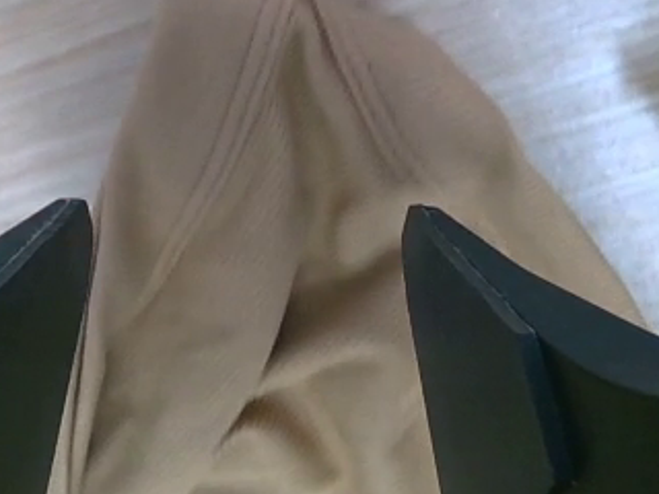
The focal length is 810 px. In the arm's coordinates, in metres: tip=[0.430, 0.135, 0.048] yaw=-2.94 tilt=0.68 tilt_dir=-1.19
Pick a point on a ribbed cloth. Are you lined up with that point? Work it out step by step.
Ribbed cloth: at (246, 476)
Spot straight below the gripper: (258, 193)
Gap right in the image ≈ -0.003 m
Gap up in the image ≈ -0.069 m
Image right, in the arm's axes = (cos(yaw), sin(yaw)) = (cos(-2.94), sin(-2.94)) = (-0.980, -0.200)
Image up, in the arm's axes = (-sin(yaw), cos(yaw)) = (0.200, -0.980)
Move = gap right × image right + gap up × image up = -0.003 × (-0.980, -0.200) + (-0.069) × (0.200, -0.980) = (-0.011, 0.068) m
New position = tip + move = (0.430, 0.135) + (-0.011, 0.068) = (0.419, 0.203) m
Length of the move = √((-0.011)² + 0.068²) = 0.069 m
Lined up (within 0.02 m)? 0.069 ≥ 0.02, so no
